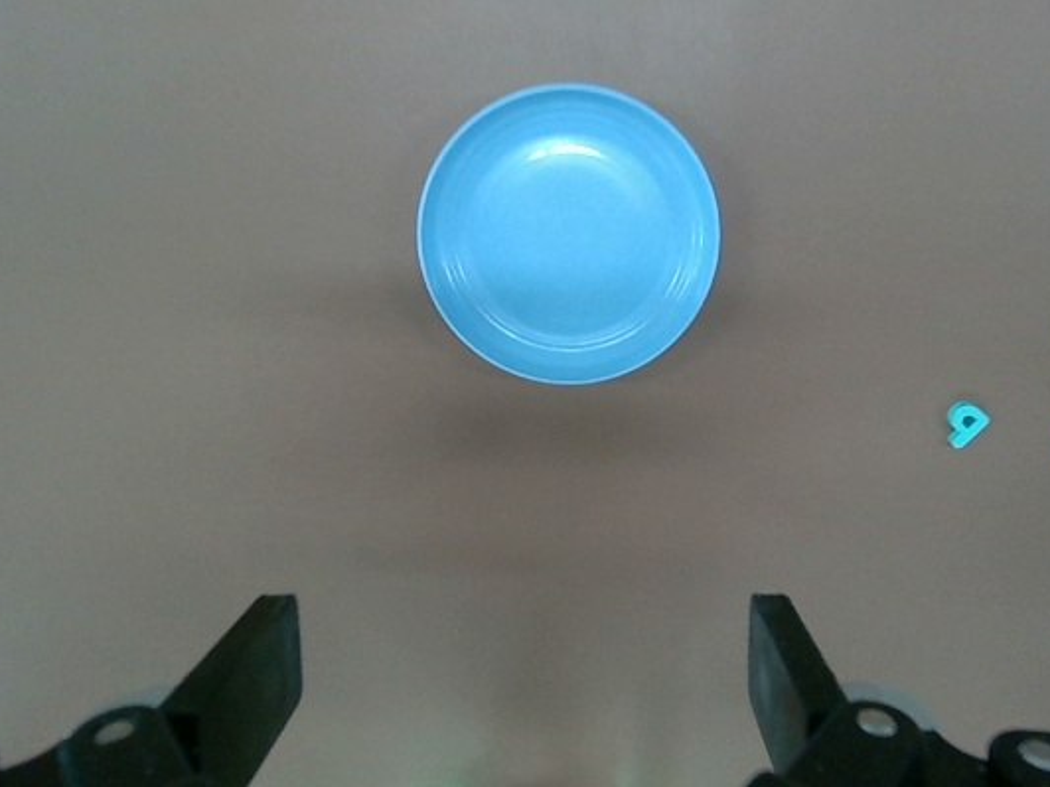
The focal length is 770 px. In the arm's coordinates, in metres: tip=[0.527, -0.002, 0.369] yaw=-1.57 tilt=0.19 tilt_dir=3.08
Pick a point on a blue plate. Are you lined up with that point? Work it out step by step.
Blue plate: pixel (571, 235)
Going straight down, the gripper lands at: (566, 261)
Offset right in the picture: about 0.003 m
Offset up in the picture: about 0.017 m
Picture right, in the arm's axes = (cos(yaw), sin(yaw)) = (cos(-1.57), sin(-1.57)) = (0.001, -1.000)
Picture up, in the arm's axes = (-sin(yaw), cos(yaw)) = (1.000, 0.001)
Move = offset right * picture right + offset up * picture up = 0.003 * (0.001, -1.000) + 0.017 * (1.000, 0.001) = (0.017, -0.003) m
Target = tip + move = (0.527, -0.002) + (0.017, -0.003) = (0.544, -0.005) m
Distance to move = sqrt(0.017^2 + (-0.003)^2) = 0.017 m
Lined up (within 0.02 m)? 0.017 < 0.02, so yes
